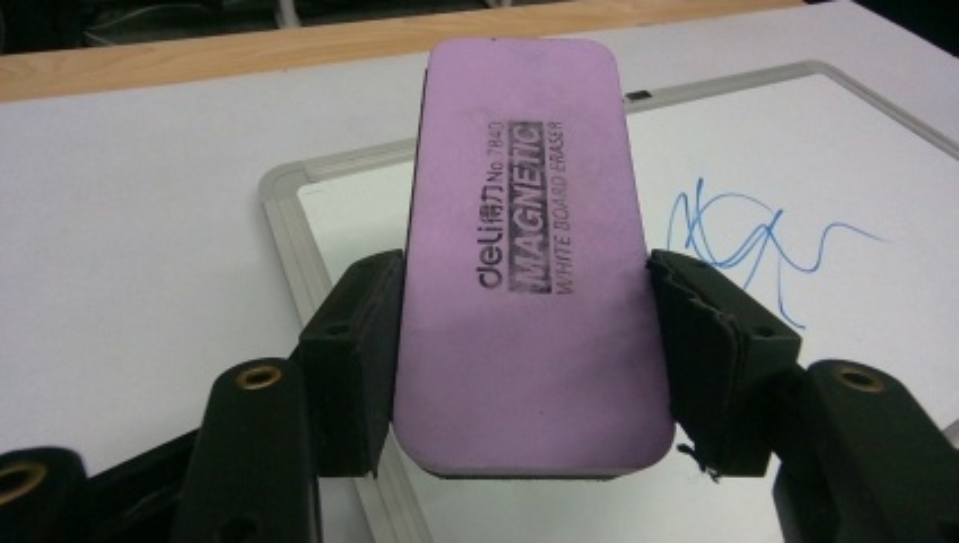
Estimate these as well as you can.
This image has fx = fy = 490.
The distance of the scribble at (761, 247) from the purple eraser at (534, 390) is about 228 millimetres.
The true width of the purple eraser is 46 millimetres.
